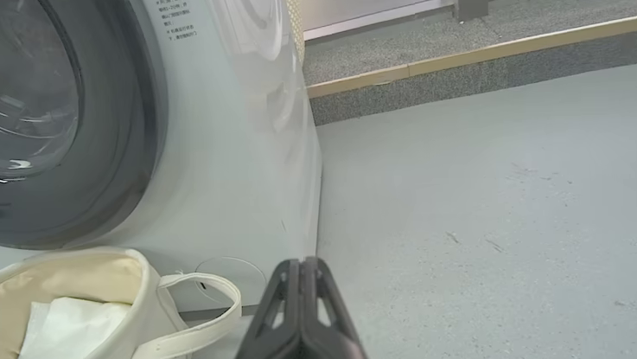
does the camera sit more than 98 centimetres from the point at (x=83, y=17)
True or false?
false
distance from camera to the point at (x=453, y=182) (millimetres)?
892
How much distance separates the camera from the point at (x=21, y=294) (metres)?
0.606
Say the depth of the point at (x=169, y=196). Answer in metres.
0.547
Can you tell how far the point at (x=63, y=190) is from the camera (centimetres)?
51.2
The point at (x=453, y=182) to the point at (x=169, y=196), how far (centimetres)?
58.4
